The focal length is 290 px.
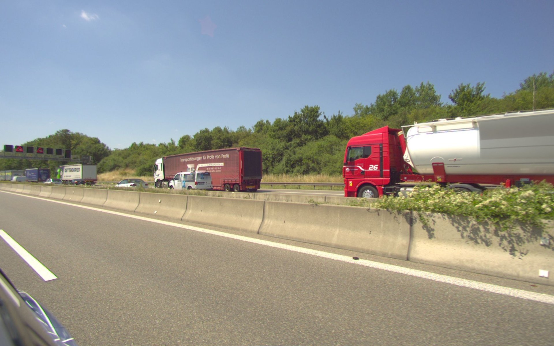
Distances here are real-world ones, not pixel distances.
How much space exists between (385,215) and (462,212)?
122cm

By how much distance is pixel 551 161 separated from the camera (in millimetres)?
9985

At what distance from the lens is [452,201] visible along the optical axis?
189 inches

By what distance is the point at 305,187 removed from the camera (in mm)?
34497

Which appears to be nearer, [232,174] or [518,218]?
[518,218]

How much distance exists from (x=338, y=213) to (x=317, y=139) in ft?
142

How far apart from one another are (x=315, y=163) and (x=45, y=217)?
3299 centimetres

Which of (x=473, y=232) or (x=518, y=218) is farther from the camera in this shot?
(x=473, y=232)

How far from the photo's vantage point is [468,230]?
4.45 metres

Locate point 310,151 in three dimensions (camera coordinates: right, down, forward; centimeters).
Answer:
(591, -312, 4490)

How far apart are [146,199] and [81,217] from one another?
7.48 ft

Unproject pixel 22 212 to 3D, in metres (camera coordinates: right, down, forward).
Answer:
(-11.17, 1.74, 12.88)

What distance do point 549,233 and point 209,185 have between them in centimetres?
2219

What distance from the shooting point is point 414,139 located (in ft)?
45.5

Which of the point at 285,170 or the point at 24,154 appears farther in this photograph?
the point at 24,154

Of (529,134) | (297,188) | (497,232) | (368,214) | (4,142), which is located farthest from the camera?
(4,142)

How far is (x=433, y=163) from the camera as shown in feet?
40.6

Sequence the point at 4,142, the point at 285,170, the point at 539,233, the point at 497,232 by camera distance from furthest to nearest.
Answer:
the point at 4,142, the point at 285,170, the point at 497,232, the point at 539,233

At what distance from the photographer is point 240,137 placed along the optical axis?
67.7 metres

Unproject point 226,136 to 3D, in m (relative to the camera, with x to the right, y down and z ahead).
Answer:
(-10.55, -7.87, 65.57)

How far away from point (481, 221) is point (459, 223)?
30 cm

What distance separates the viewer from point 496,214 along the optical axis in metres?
4.29

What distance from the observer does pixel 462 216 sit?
14.8ft
